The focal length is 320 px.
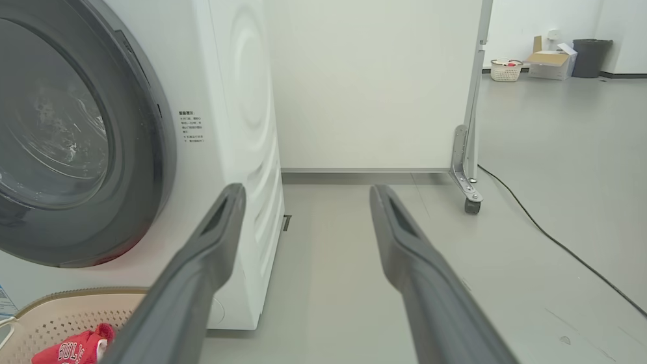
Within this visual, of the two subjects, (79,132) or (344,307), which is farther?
(344,307)

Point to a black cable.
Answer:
(581, 261)

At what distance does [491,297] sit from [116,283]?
0.639 m

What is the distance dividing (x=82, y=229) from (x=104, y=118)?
18.0 cm

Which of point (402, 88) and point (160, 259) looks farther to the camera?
point (402, 88)

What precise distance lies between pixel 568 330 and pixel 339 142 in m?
0.633

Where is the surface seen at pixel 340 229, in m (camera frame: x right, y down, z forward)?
(0.040, 0.126, 0.888)

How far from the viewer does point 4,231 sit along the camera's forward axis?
1.443ft

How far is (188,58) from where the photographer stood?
1.151 feet

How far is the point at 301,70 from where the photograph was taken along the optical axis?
825 millimetres

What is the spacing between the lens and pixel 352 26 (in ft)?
2.486

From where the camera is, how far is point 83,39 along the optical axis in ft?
1.036

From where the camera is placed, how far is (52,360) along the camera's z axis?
430 mm

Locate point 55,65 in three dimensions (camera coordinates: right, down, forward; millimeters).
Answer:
(-343, -149, 364)

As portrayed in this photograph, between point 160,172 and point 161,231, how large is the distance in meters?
0.133

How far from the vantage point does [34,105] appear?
0.409 m

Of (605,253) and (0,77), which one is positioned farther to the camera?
(605,253)

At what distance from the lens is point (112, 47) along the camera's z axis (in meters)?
0.315
